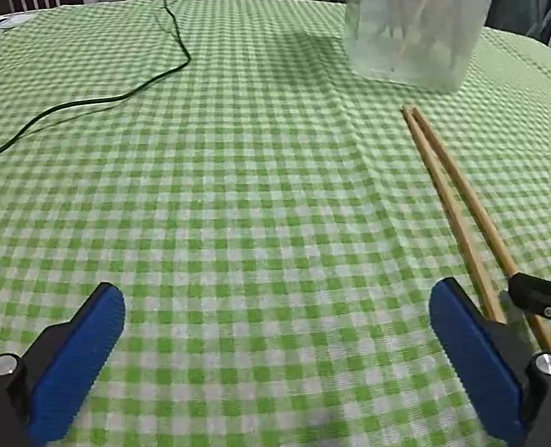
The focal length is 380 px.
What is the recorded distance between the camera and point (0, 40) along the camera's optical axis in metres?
0.396

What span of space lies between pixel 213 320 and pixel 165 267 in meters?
0.038

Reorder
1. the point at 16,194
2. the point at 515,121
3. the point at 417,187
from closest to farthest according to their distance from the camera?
the point at 16,194 < the point at 417,187 < the point at 515,121

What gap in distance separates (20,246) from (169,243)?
87 mm

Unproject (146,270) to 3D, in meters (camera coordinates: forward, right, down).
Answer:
(0.182, -0.064, 0.024)

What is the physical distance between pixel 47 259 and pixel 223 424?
0.122 meters

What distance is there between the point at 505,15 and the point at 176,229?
2675 millimetres

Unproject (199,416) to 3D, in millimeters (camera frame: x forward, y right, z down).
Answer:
(136, -30, 77)

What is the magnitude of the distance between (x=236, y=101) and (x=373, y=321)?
21.3 centimetres

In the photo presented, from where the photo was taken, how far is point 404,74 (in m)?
0.360

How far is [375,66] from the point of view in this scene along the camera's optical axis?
1.174 feet

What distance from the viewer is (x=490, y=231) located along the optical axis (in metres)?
0.216

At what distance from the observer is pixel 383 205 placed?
225 millimetres

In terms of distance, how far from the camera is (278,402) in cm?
14.3

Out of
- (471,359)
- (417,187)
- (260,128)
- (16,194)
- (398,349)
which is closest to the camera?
(471,359)

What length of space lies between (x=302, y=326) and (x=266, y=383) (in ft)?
0.106

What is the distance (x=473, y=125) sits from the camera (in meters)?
0.318

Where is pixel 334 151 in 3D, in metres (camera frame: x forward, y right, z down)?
(0.265, 0.042, -0.051)

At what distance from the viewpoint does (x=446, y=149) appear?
10.93 inches

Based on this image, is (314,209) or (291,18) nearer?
(314,209)

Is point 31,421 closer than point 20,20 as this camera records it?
Yes

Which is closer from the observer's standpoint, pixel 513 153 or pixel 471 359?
pixel 471 359

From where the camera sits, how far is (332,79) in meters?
0.350
